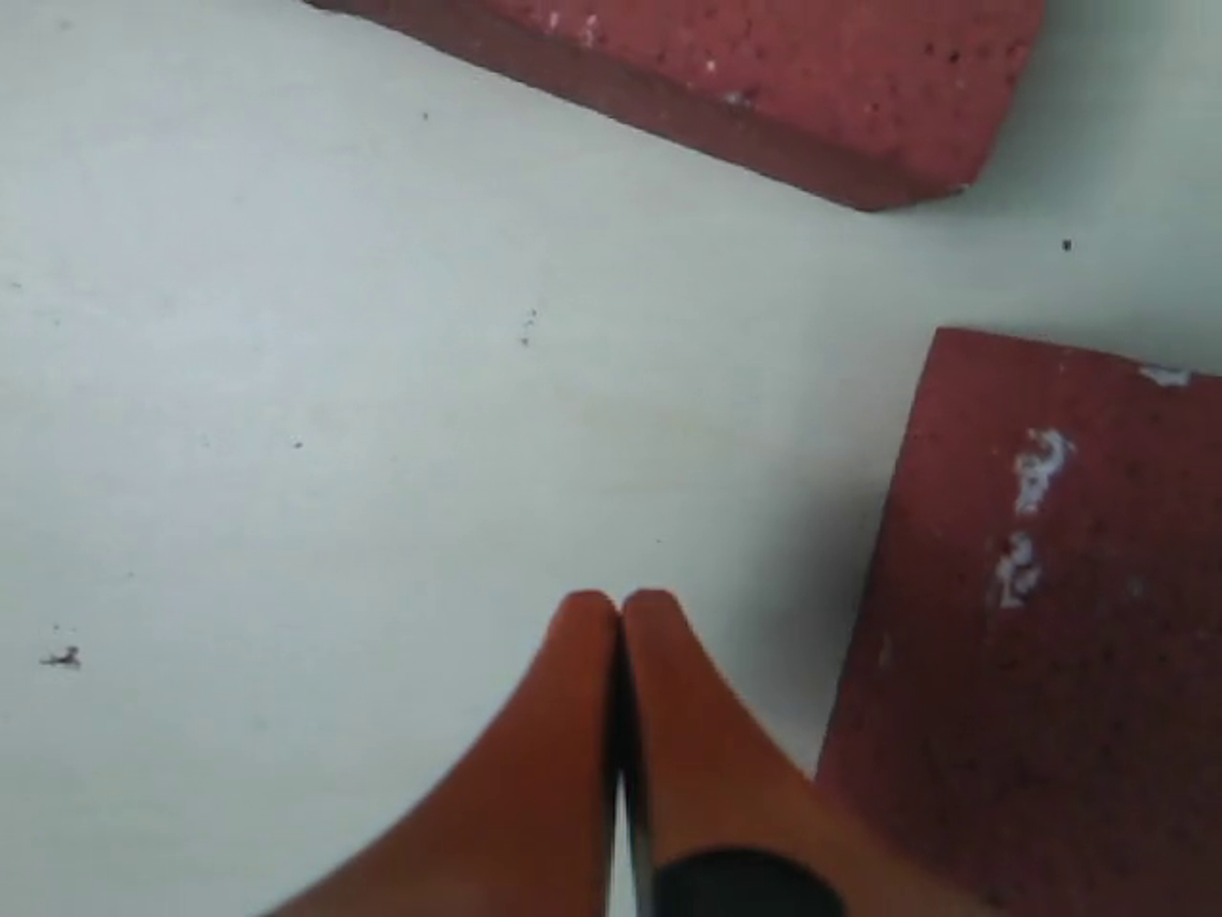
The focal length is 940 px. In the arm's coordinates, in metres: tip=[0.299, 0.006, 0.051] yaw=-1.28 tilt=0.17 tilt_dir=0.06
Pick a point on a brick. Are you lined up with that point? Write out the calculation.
Brick: pixel (867, 104)
Where the gripper would land: (604, 517)
Gap right in the image ≈ 0.033 m
Gap up in the image ≈ 0.071 m
Image right, in the arm's axes = (cos(yaw), sin(yaw)) = (cos(-1.28), sin(-1.28)) = (0.287, -0.958)
Image up, in the arm's axes = (-sin(yaw), cos(yaw)) = (0.958, 0.287)
Move = gap right × image right + gap up × image up = 0.033 × (0.287, -0.958) + 0.071 × (0.958, 0.287) = (0.077, -0.011) m
New position = tip + move = (0.299, 0.006) + (0.077, -0.011) = (0.376, -0.005) m
Length of the move = √(0.077² + (-0.011)²) = 0.078 m
Lined up (within 0.02 m)? 0.078 ≥ 0.02, so no
